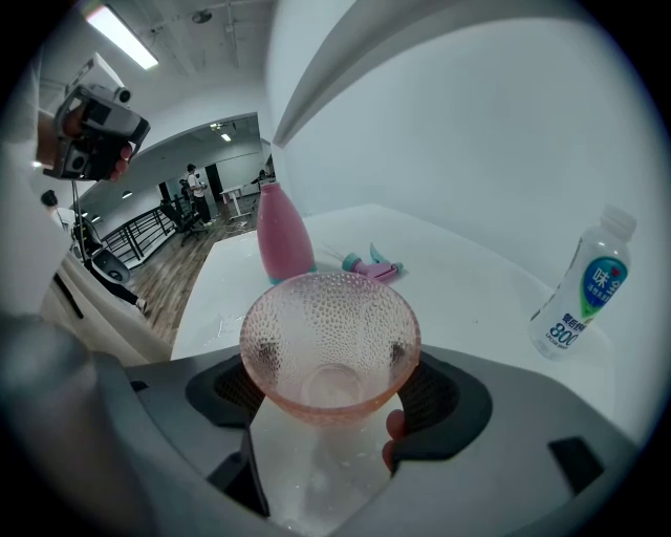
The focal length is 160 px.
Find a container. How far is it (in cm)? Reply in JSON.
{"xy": [283, 233], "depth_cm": 21.0}
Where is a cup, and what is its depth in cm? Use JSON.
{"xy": [330, 315], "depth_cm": 9.8}
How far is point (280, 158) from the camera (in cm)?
262.3
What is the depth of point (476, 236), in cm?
32.4
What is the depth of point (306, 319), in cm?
9.7
